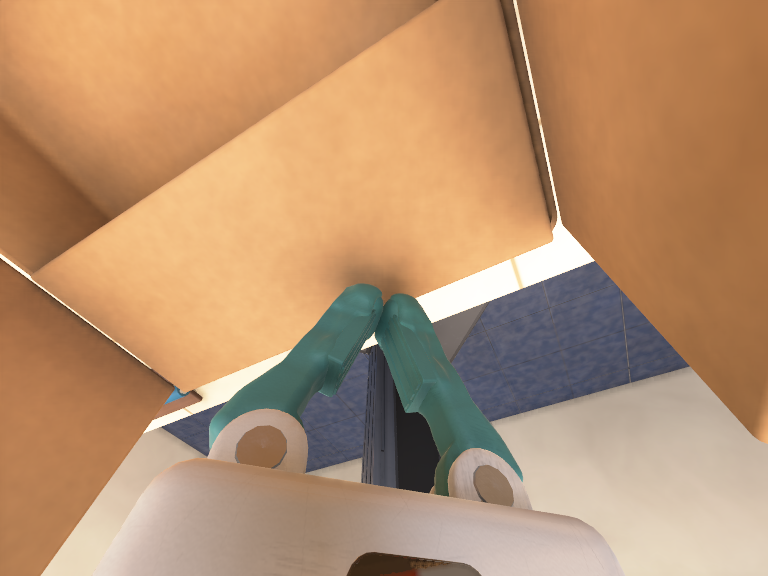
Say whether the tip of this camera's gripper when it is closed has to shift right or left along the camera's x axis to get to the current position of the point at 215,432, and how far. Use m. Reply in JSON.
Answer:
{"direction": "left", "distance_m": 0.033}

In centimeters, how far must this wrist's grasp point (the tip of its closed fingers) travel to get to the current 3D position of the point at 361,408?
167.0

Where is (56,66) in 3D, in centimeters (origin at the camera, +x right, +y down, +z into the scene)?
(-15.4, -10.4, 14.0)

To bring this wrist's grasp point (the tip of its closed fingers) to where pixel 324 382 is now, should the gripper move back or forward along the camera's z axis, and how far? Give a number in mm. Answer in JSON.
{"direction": "back", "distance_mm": 35}

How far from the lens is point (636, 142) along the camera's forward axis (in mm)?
53

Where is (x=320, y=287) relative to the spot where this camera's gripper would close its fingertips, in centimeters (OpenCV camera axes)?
(-2.7, -0.9, 1.1)

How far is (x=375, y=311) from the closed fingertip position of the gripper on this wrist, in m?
0.014

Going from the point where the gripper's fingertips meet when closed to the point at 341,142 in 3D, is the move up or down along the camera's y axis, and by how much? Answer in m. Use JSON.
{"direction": "up", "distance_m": 0.059}

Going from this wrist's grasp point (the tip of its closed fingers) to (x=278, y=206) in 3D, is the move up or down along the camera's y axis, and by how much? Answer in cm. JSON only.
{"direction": "up", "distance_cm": 4.0}

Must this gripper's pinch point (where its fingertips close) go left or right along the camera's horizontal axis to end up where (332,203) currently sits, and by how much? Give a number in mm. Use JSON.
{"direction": "left", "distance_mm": 18}

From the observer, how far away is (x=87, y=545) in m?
1.310

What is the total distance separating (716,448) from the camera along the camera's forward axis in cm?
120.1

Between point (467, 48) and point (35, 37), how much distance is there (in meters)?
0.193

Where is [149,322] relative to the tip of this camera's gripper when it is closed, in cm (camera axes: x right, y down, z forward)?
(-11.3, 0.8, 2.3)

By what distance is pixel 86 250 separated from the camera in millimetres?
124

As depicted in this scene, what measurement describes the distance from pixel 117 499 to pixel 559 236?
218.3cm

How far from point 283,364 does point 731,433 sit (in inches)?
75.76

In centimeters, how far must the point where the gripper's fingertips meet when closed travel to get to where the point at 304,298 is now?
3.8

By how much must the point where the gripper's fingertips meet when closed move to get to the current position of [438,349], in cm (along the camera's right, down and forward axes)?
(2.1, 1.3, -2.0)

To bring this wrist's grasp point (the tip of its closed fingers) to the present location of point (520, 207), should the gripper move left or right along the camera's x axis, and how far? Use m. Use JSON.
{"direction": "right", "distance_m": 0.054}
